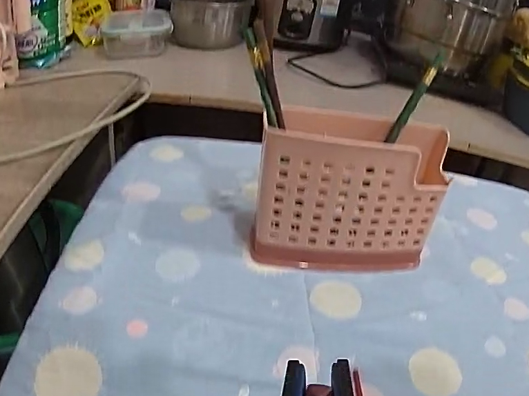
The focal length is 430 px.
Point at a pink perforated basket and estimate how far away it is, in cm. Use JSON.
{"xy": [344, 198], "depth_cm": 38.5}
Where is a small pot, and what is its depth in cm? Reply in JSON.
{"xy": [210, 17], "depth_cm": 75.1}
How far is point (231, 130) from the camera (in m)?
0.691
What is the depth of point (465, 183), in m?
0.638
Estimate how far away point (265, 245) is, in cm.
41.9
